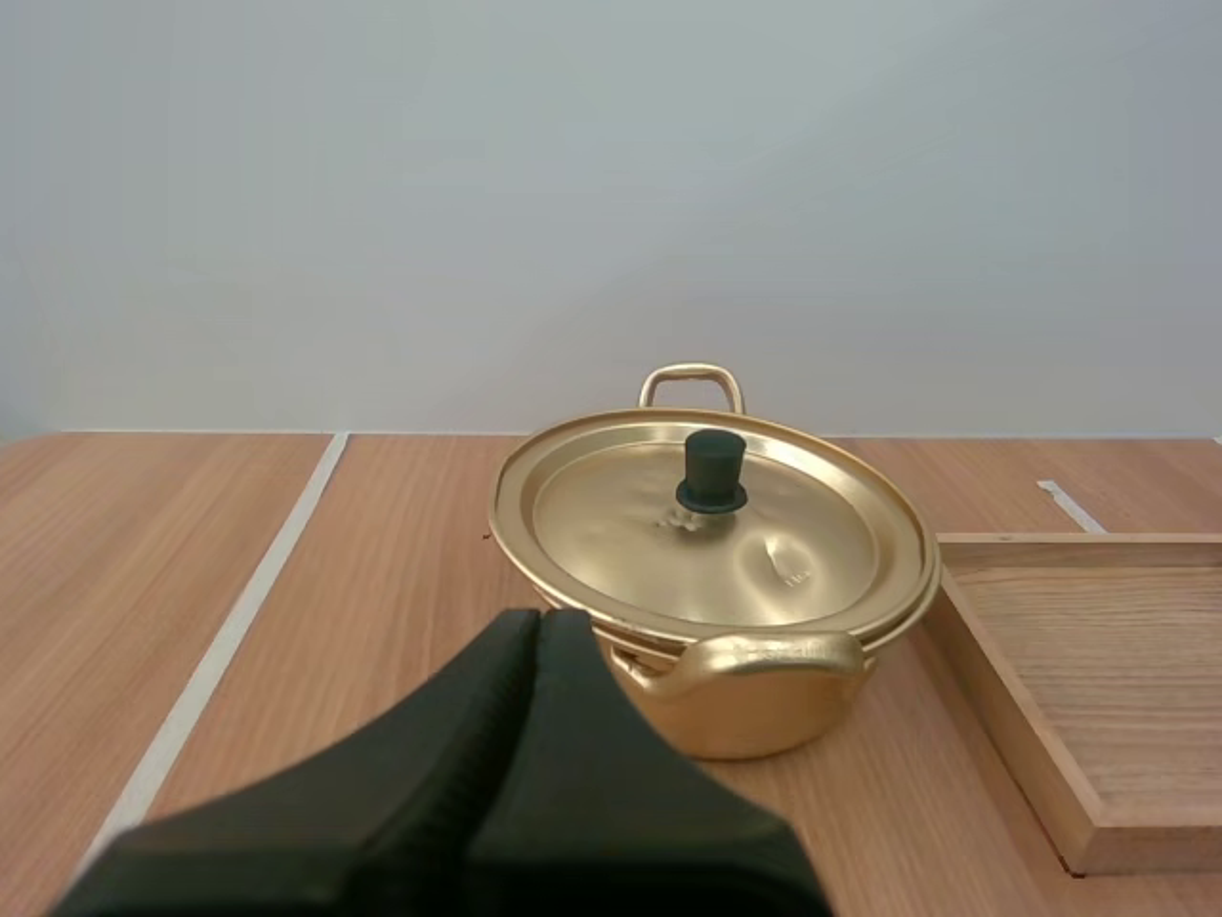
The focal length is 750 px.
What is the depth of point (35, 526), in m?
0.383
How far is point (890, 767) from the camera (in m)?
0.274
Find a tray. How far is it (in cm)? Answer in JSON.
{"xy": [1079, 640], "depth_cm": 32.4}
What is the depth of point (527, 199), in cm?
41.9
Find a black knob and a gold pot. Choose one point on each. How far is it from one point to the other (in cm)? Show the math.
Black knob: at (711, 491), depth ~ 28.2 cm
Gold pot: at (745, 564), depth ~ 26.0 cm
Gap across the image ~ 2.6 cm
Depth gap = 28.2 - 26.0 = 2.2 cm
Total distance = sqrt(gap across the image**2 + depth gap**2) = sqrt(2.6**2 + 2.2**2) = 3.4 cm
